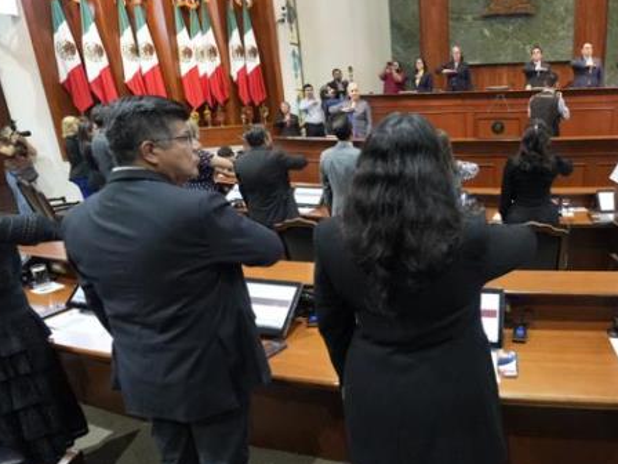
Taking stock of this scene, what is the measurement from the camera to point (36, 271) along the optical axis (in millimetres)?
3403

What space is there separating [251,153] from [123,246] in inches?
107

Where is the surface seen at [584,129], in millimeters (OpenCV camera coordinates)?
(3803, -1444, 5960)

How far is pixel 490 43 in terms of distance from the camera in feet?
32.0

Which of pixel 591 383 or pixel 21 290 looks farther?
pixel 21 290

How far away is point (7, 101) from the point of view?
8.05 metres

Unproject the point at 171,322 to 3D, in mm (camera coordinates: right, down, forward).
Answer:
(-346, 253, 1505)

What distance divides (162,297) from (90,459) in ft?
5.98

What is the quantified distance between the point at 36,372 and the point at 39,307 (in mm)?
772

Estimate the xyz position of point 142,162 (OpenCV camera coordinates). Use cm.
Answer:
(-41, -19, 150)

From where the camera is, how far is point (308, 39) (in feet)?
30.7

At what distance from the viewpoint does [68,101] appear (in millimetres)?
8024

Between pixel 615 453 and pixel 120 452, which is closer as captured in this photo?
pixel 615 453

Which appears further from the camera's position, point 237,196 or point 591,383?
point 237,196

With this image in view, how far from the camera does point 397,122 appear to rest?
1047mm

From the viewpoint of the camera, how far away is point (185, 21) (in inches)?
334

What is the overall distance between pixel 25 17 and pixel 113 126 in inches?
284

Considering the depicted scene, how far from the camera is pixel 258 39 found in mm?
8966

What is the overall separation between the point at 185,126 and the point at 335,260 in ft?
2.22

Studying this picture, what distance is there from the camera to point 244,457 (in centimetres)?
171

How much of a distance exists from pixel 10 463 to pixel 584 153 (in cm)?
532

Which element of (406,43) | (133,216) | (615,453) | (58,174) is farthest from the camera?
(406,43)

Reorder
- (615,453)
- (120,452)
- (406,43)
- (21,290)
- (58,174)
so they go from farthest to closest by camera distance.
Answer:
1. (406,43)
2. (58,174)
3. (120,452)
4. (21,290)
5. (615,453)
